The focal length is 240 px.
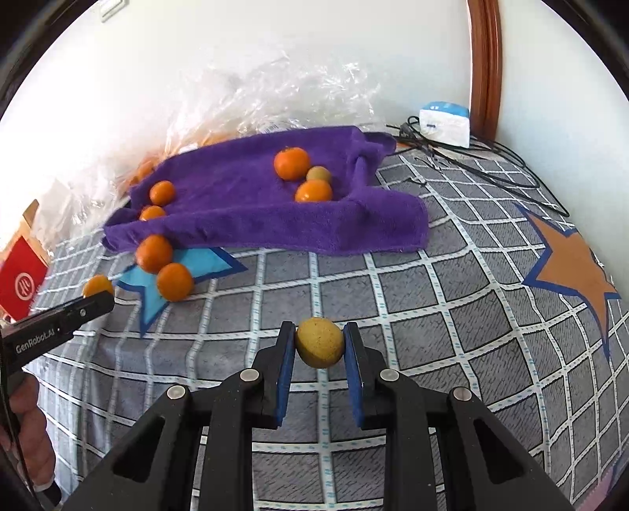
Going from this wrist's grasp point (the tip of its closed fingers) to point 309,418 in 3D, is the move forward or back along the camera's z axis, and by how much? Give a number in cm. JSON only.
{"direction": "back", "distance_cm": 1.8}

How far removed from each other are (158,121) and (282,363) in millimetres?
594

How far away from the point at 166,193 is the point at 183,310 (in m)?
0.200

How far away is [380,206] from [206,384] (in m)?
0.171

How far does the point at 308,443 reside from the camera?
0.101 metres

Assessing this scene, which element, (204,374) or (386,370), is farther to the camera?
(204,374)

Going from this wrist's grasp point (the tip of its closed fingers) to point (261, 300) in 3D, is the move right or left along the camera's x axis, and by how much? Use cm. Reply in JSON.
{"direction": "left", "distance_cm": 4.3}

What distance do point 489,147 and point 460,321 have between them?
1.337 ft

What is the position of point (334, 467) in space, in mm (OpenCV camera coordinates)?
(8, 100, 91)

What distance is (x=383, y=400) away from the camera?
70mm

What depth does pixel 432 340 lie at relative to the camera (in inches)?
5.22

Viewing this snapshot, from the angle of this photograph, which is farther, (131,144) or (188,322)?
(131,144)

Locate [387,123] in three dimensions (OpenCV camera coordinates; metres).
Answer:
(0.147, -0.309, 0.438)

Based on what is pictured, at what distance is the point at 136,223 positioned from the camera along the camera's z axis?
8.14 inches

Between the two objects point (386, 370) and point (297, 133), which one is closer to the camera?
point (386, 370)

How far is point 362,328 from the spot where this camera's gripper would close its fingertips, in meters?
0.031

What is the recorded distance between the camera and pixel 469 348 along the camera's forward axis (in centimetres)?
12.1

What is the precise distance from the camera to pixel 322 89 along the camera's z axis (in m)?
0.338

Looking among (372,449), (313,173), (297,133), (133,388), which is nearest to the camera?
(372,449)

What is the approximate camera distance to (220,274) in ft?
0.632

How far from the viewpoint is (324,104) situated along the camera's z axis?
1.188ft

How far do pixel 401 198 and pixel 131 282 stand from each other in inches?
10.66

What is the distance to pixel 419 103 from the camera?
407 millimetres

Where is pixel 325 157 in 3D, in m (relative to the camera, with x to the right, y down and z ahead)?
(0.009, -0.147, 0.300)

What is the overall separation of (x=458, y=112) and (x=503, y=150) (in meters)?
0.144

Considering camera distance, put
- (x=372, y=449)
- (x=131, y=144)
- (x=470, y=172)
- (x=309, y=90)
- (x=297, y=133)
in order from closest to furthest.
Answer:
1. (x=372, y=449)
2. (x=470, y=172)
3. (x=297, y=133)
4. (x=309, y=90)
5. (x=131, y=144)

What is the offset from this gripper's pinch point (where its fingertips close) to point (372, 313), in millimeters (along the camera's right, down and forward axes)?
(33, -7, 22)
